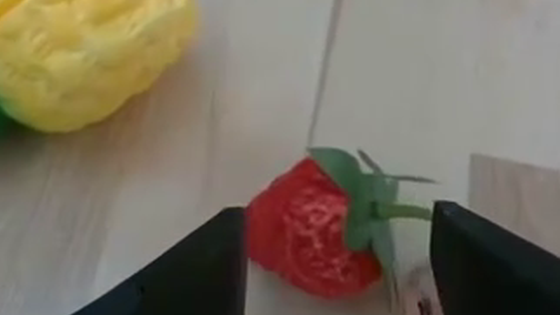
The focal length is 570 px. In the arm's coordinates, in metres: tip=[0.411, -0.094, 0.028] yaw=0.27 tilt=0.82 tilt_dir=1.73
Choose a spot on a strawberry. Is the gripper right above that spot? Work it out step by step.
Strawberry: pixel (322, 213)
Where the gripper would land: (334, 231)
Error right in the image ≈ -0.002 m
Error up in the image ≈ 0.004 m
Image right, in the arm's axes = (cos(yaw), sin(yaw)) = (cos(0.27), sin(0.27)) = (0.964, 0.267)
Image up, in the arm's axes = (-sin(yaw), cos(yaw)) = (-0.267, 0.964)
Move = error right × image right + error up × image up = -0.002 × (0.964, 0.267) + 0.004 × (-0.267, 0.964) = (-0.003, 0.003) m
New position = tip + move = (0.411, -0.094) + (-0.003, 0.003) = (0.408, -0.091) m
Distance to move = √((-0.003)² + 0.003²) = 0.004 m
Lined up (within 0.02 m)? 0.004 < 0.02, so yes
